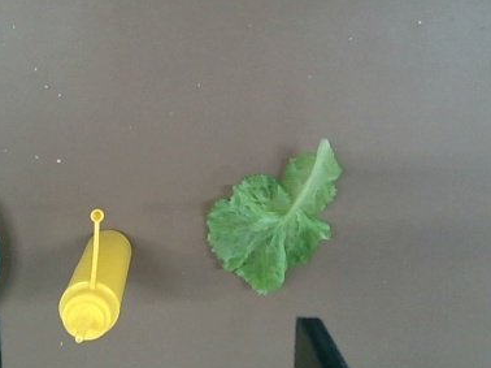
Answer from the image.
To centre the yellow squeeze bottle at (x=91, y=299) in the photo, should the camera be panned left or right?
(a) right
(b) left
(b) left

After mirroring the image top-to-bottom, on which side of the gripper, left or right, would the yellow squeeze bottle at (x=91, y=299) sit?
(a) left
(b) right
(a) left

